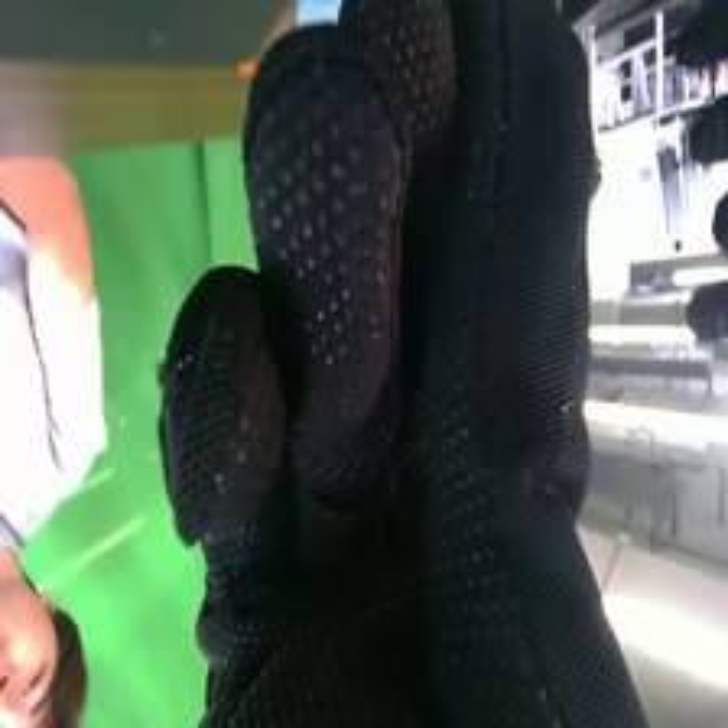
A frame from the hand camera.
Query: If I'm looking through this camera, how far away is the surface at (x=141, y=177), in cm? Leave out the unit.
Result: 105.8
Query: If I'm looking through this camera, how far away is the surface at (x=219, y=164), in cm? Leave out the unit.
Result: 118.3
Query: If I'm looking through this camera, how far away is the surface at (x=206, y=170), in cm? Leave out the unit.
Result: 115.9
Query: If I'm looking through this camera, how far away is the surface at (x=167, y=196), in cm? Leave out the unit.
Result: 111.2
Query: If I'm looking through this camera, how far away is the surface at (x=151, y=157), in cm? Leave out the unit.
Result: 107.5
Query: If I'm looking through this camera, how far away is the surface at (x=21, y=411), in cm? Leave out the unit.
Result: 63.5
